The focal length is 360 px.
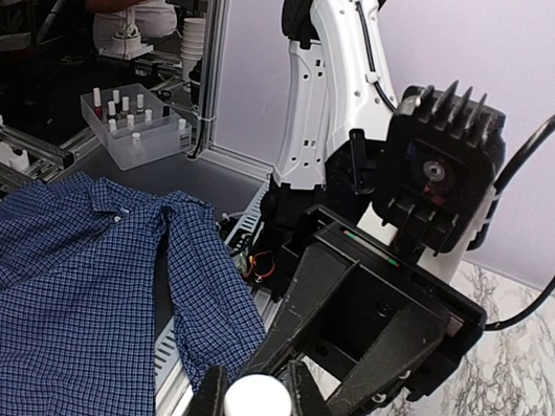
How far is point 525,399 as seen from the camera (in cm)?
44.5

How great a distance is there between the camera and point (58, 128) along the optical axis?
1983 mm

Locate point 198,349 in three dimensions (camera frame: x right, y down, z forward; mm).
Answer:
(-93, 171, 406)

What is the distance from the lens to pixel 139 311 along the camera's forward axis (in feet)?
1.465

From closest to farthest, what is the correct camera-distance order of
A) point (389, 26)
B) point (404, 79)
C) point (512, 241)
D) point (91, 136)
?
1. point (389, 26)
2. point (404, 79)
3. point (512, 241)
4. point (91, 136)

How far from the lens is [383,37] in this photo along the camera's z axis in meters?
0.562

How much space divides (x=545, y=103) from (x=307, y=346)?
0.651 meters

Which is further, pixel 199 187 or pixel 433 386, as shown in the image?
pixel 199 187

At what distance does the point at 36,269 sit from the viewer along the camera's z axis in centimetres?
43.4

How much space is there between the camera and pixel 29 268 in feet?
1.405

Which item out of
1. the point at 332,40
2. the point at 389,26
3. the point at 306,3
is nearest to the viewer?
the point at 332,40

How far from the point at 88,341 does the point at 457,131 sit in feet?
1.541

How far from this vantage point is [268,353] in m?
0.117

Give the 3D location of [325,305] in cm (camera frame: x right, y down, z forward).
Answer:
(1.8, 3.6, 13.2)

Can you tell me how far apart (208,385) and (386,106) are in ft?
0.937

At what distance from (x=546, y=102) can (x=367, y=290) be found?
2.061 ft

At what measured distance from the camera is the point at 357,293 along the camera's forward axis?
5.83 inches

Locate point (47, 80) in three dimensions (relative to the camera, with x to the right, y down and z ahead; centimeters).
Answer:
(-192.8, -107.5, 247.8)

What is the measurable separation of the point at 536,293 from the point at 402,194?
2.524 ft

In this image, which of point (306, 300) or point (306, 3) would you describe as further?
point (306, 3)

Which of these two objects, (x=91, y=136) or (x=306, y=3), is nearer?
(x=306, y=3)

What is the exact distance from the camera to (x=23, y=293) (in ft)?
1.219

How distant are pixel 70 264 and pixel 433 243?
43.8 cm
